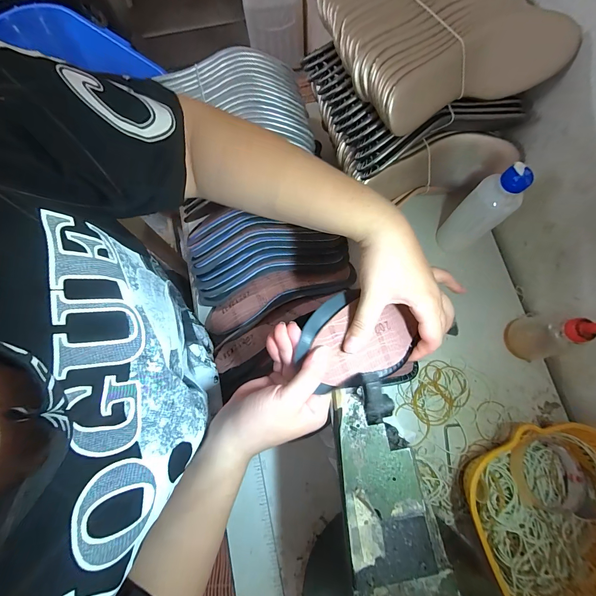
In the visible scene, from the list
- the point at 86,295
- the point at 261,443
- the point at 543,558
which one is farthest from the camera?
the point at 543,558

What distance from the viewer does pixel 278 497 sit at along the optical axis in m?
0.426

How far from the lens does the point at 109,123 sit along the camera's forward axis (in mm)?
240

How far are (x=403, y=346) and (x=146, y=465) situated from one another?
0.240m

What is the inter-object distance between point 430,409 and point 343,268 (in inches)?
9.82

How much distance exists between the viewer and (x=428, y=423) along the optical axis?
1.434 ft

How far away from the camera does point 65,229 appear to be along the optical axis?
200 mm

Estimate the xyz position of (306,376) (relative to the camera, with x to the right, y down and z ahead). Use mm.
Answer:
(8, 71, 268)

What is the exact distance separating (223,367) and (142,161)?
272mm

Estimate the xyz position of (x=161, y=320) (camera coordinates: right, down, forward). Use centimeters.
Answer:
(-11.7, 2.0, 26.1)

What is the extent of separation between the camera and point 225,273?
0.474 m

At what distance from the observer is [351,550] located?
25.0 centimetres

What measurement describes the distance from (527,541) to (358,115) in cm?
54.0

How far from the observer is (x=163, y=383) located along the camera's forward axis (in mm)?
242

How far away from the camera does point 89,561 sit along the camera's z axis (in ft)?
0.564

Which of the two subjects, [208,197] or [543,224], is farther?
[543,224]

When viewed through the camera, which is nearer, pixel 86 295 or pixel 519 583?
pixel 86 295

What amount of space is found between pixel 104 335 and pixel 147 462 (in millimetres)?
94

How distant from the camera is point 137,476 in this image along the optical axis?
20.3cm

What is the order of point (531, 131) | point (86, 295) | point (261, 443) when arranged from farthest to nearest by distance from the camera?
point (531, 131) → point (261, 443) → point (86, 295)

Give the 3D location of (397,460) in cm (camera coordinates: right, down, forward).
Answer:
(9.1, 14.9, 26.9)

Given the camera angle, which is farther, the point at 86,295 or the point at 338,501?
the point at 338,501

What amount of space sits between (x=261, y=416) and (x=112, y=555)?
12.4 cm
